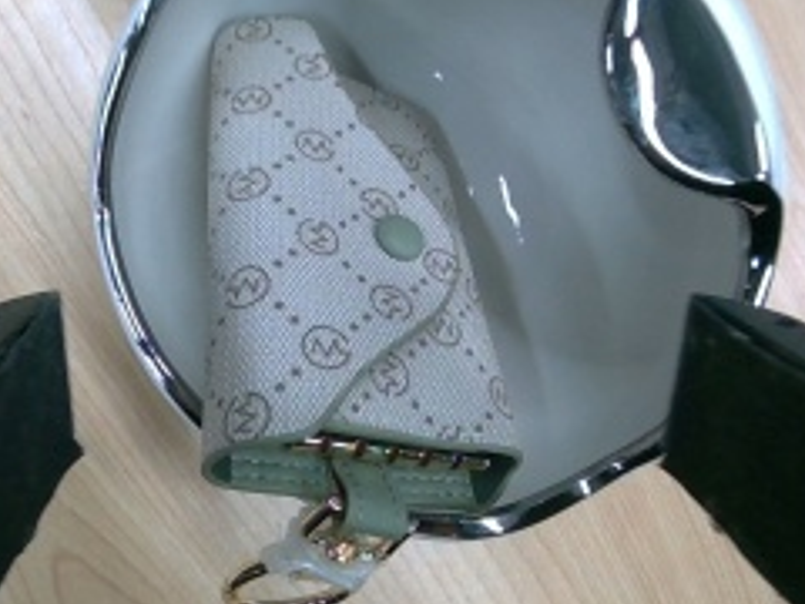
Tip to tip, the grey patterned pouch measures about 0.11 metres.
